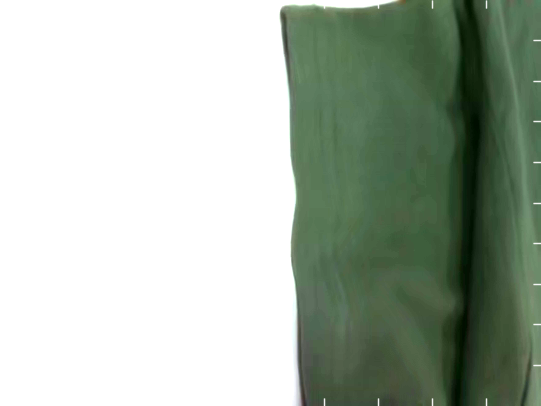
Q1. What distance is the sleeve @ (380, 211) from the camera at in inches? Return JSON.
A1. {"result_in": 8.3}

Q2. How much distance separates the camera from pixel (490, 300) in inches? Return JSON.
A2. {"result_in": 8.4}

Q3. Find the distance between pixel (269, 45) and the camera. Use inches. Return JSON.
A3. {"result_in": 8.0}

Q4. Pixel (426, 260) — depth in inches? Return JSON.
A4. {"result_in": 8.5}

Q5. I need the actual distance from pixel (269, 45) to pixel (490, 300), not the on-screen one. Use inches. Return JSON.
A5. {"result_in": 5.4}

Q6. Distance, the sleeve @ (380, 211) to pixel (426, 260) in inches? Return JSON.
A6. {"result_in": 1.2}

